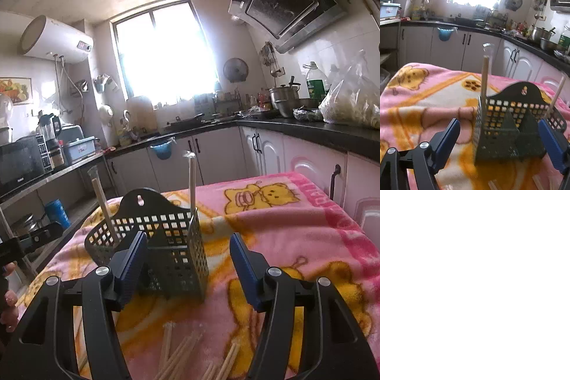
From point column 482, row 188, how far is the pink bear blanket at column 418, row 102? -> Roughly 29.3 cm.
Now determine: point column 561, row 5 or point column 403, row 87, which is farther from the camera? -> Point column 561, row 5.
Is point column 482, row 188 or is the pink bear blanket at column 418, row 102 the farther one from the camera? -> The pink bear blanket at column 418, row 102.
